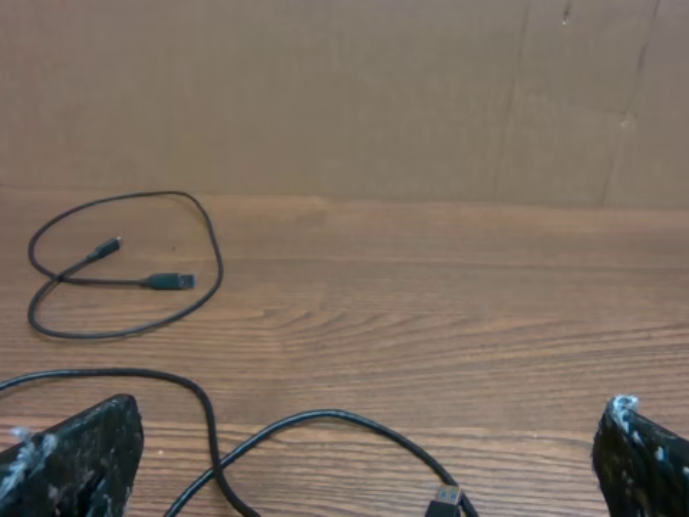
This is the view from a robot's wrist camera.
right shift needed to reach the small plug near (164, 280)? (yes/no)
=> no
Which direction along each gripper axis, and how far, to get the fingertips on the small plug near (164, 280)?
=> left 0.193 m, then down 0.133 m, then forward 0.303 m
